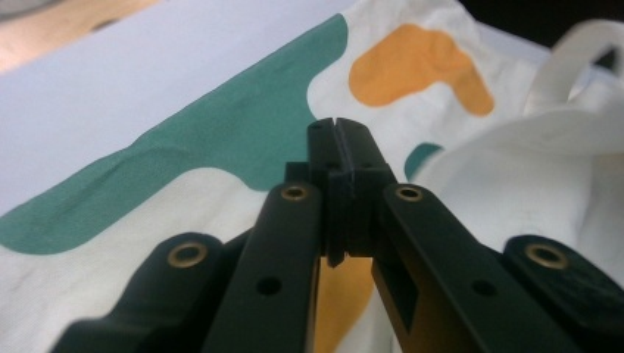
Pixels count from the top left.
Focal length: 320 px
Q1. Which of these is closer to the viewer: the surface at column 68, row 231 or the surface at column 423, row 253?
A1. surface at column 423, row 253

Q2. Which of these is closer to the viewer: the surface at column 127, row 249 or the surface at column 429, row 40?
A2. surface at column 127, row 249

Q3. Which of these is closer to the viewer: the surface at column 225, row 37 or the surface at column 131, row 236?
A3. surface at column 131, row 236

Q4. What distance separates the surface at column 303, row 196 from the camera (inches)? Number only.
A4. 3.3

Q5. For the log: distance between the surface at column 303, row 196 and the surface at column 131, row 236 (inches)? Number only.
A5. 5.7

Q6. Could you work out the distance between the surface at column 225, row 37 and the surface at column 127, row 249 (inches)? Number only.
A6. 8.3

